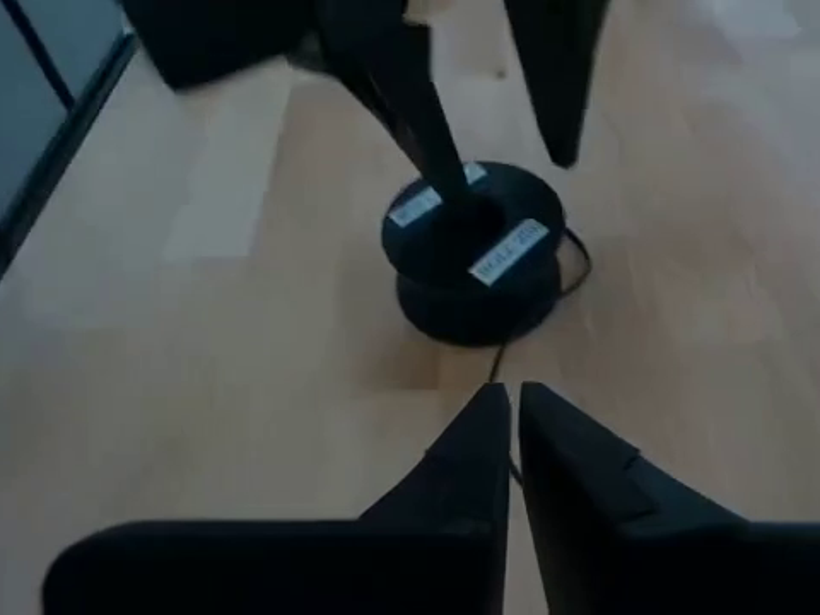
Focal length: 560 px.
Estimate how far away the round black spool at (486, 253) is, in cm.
19.5
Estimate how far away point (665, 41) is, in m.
0.324
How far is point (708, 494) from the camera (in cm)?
17.4
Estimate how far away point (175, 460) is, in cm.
19.6
